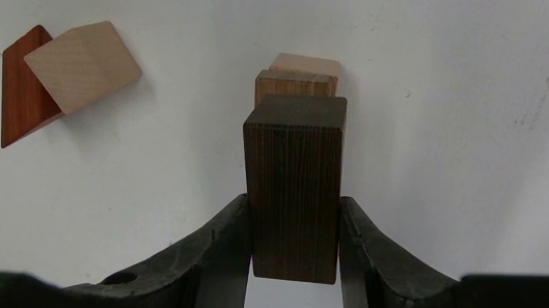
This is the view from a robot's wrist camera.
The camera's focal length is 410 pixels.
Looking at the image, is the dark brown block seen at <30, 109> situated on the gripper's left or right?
Left, that's it.
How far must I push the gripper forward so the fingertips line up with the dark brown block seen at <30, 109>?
2.0 inches.
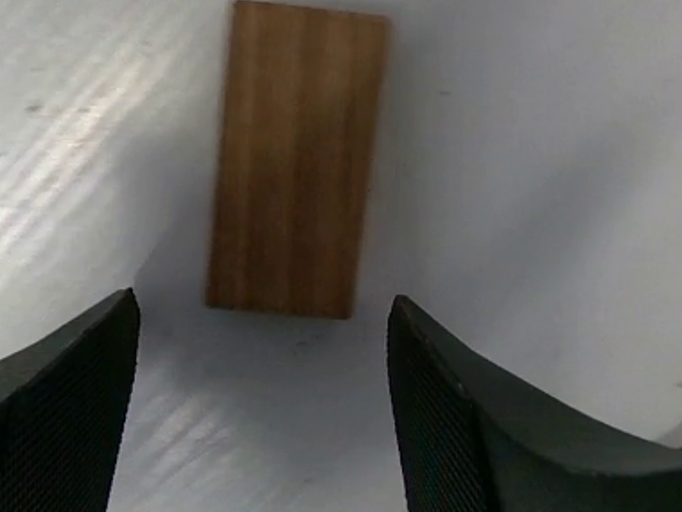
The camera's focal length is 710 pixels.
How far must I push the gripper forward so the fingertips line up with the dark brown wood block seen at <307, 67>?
1.0 inches.
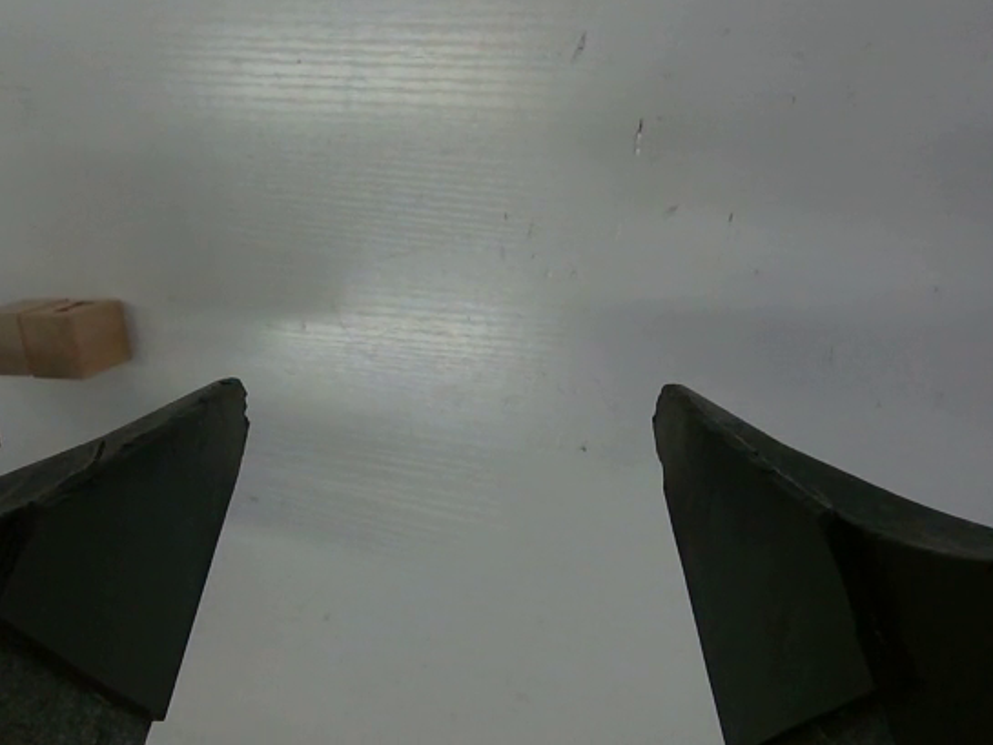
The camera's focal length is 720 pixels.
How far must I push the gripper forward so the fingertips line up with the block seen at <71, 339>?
4.2 inches.
